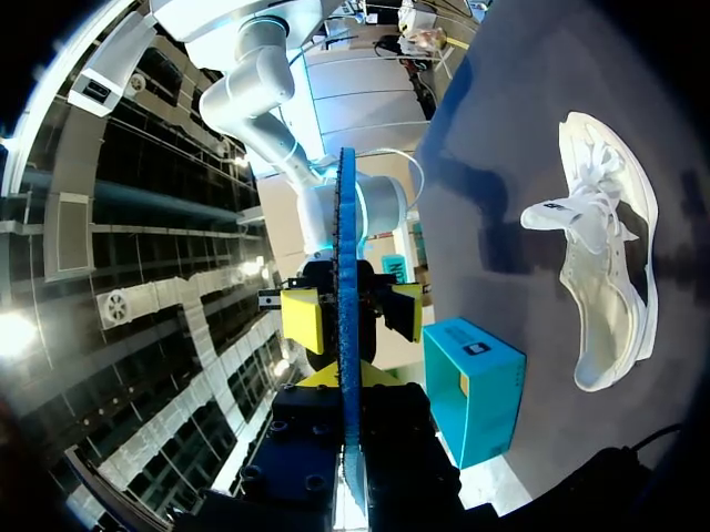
line length the surface at 549,311 to the surface at 166,321:
18.1 feet
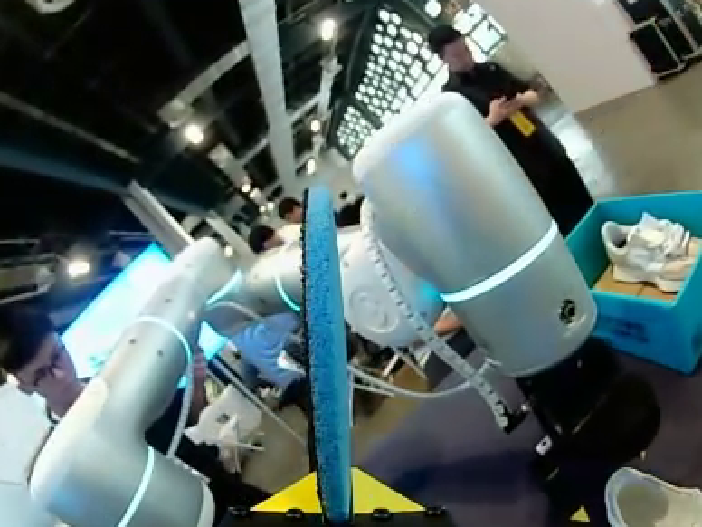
line length the surface at 523,49 to the surface at 523,285:
21.2 feet
